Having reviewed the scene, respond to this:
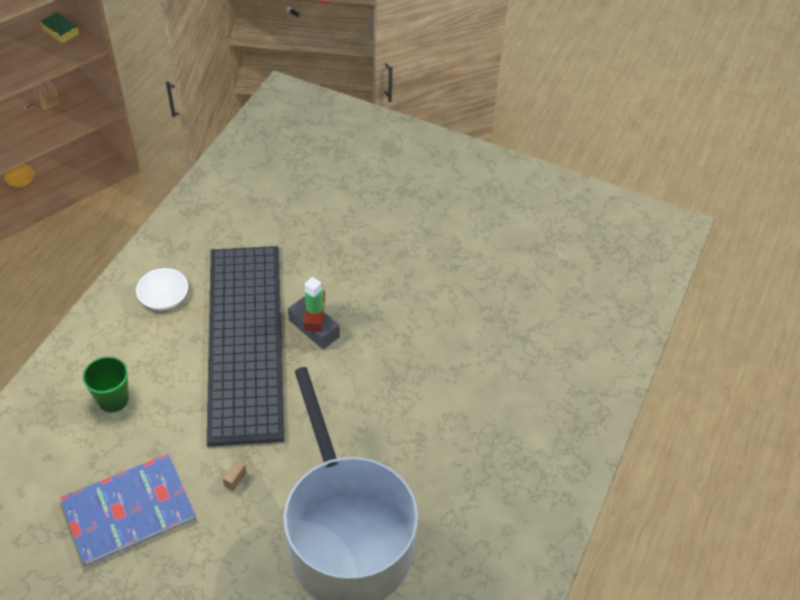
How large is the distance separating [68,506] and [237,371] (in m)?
0.362

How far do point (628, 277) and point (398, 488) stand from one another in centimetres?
68.0

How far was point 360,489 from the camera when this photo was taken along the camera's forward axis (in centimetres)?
174.6

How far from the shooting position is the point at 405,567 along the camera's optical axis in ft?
5.379

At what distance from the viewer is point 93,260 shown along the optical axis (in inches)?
120.79

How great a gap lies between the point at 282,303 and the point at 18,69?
4.335ft

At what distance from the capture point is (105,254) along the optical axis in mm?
3083

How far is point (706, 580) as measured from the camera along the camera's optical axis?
2.510 metres

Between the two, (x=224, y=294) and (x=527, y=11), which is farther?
(x=527, y=11)

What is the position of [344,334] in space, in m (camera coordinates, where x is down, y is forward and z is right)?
(0.063, 1.971, -0.101)

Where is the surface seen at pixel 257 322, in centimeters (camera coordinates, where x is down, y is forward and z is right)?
(4.1, 196.1, -25.9)

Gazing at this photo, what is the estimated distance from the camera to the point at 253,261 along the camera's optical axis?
2052 millimetres

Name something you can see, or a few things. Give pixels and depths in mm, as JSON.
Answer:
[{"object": "cup", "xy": [108, 380], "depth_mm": 1866}, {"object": "pot", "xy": [348, 521], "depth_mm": 1732}]

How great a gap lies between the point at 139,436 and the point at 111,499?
0.130 m

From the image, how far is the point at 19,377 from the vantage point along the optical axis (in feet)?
6.213

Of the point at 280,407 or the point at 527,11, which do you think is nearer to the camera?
the point at 280,407

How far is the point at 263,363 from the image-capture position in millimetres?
1905

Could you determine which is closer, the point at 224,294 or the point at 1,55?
the point at 224,294
